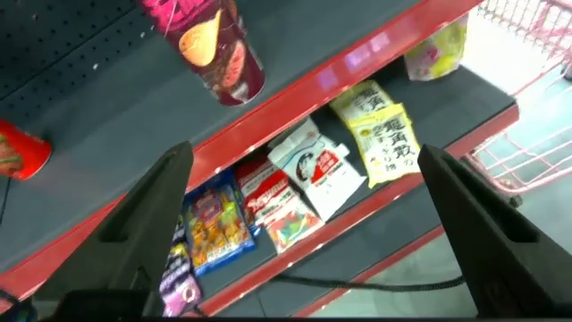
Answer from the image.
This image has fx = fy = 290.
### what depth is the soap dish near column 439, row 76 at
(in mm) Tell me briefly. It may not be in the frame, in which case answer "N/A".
N/A

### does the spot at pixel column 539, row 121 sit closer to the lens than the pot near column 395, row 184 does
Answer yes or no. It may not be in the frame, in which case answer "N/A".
N/A

